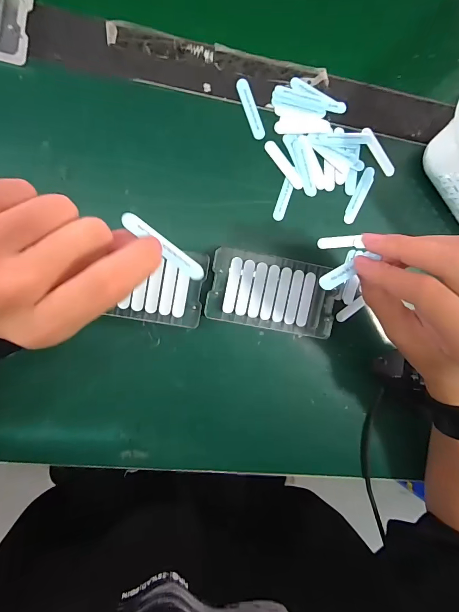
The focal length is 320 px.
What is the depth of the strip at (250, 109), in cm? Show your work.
Endpoints: (239, 78), (261, 139)
Real size ≈ 5.8 cm
Size in pixels = √((261 − 239)² + (139 − 78)²) = 65 px
Depth = focal length × real size / size in pixels = 320 × 5.8 / 65 = 28.6 cm
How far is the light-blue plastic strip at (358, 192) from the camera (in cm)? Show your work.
Endpoints: (373, 167), (345, 223)
Real size ≈ 6.0 cm
Size in pixels = √((373 − 345)² + (223 − 167)²) = 63 px
Depth = focal length × real size / size in pixels = 320 × 6.0 / 63 = 30.5 cm
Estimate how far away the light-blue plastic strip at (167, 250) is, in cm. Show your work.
Endpoints: (121, 215), (203, 277)
Real size ≈ 5.6 cm
Size in pixels = √((203 − 121)² + (277 − 215)²) = 103 px
Depth = focal length × real size / size in pixels = 320 × 5.6 / 103 = 17.4 cm
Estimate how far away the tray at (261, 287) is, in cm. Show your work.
Endpoints: (206, 295), (334, 319)
Real size ≈ 12.3 cm
Size in pixels = √((334 − 206)² + (319 − 295)²) = 130 px
Depth = focal length × real size / size in pixels = 320 × 12.3 / 130 = 30.3 cm
